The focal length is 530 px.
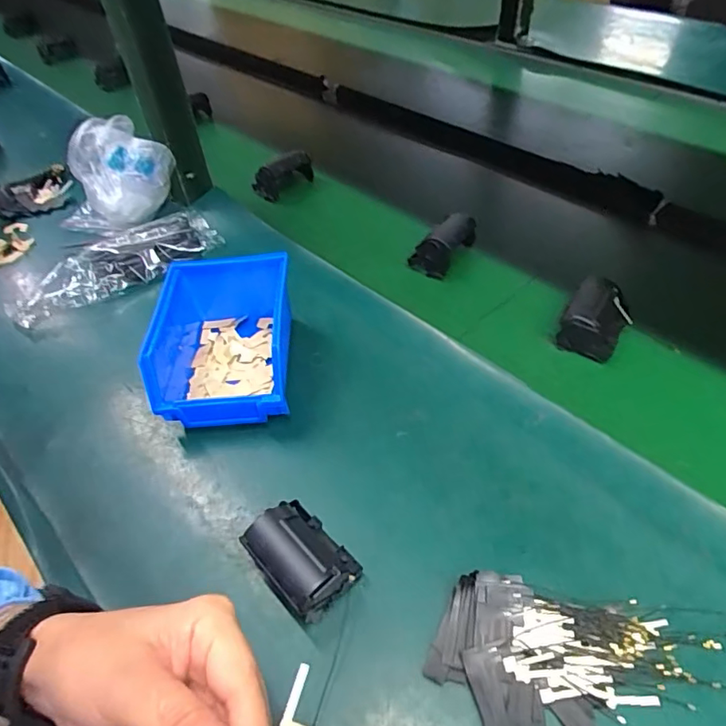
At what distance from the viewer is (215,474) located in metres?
0.423

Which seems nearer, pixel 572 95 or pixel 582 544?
pixel 582 544

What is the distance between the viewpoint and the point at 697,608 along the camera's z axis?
0.326m

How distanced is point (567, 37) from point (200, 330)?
3.265 ft

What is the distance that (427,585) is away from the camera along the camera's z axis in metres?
0.346

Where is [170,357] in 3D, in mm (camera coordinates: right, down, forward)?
(-176, -5, 487)

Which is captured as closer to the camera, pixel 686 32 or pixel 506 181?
pixel 506 181

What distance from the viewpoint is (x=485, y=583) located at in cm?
32.9

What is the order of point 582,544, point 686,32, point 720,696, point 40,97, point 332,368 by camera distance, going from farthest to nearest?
1. point 686,32
2. point 40,97
3. point 332,368
4. point 582,544
5. point 720,696

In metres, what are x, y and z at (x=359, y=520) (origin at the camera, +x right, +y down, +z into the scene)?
(-0.003, 0.114, 0.385)

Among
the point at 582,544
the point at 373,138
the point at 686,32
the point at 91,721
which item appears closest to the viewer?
the point at 91,721

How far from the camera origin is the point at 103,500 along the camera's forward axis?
16.26 inches

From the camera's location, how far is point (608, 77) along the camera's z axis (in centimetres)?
85.1

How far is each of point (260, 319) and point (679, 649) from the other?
1.332 feet

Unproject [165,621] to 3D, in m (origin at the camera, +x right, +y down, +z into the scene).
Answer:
(-0.084, 0.110, 0.227)

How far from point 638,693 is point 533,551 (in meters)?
0.093

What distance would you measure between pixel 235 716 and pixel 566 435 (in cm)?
30.1

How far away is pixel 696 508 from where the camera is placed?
360 mm

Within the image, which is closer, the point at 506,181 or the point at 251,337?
the point at 251,337

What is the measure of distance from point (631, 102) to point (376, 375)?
26.13 inches

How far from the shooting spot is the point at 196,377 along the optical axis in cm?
47.2

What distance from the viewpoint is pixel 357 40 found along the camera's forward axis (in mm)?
1094

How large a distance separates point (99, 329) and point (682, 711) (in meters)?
0.565
